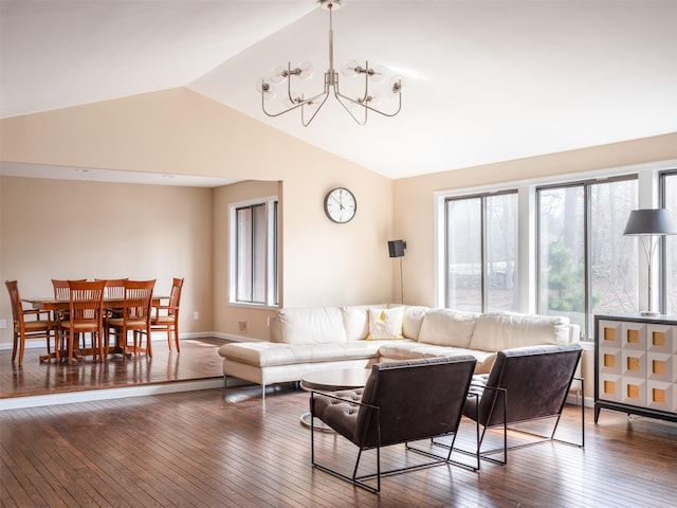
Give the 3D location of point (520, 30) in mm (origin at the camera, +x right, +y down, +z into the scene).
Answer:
(1309, -1605, 4680)

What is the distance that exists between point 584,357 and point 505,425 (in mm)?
2226

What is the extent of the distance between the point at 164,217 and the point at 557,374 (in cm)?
758

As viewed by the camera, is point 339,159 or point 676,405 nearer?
point 676,405

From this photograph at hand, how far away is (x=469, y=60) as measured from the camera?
5312 mm

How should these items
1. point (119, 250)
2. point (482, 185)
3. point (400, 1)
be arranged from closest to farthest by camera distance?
1. point (400, 1)
2. point (482, 185)
3. point (119, 250)

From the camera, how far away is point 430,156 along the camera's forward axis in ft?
24.8

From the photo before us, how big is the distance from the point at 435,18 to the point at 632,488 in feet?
11.3

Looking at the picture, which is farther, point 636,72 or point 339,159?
point 339,159

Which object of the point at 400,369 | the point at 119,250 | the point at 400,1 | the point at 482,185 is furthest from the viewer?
the point at 119,250

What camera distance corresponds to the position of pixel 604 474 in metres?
4.14

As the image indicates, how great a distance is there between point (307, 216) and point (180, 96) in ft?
6.75

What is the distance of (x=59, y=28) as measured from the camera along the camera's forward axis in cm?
383

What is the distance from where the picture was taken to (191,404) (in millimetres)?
6227

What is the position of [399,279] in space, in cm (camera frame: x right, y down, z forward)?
(80, 34, 860)

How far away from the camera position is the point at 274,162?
7.79 m

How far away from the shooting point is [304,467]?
14.2 ft

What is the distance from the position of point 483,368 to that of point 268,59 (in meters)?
3.55

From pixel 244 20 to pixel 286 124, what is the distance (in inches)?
106

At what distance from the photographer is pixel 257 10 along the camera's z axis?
15.7ft

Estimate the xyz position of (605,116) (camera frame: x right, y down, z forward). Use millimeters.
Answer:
(2311, -1185, 5645)

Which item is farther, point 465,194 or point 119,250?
point 119,250

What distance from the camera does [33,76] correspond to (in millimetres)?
4883
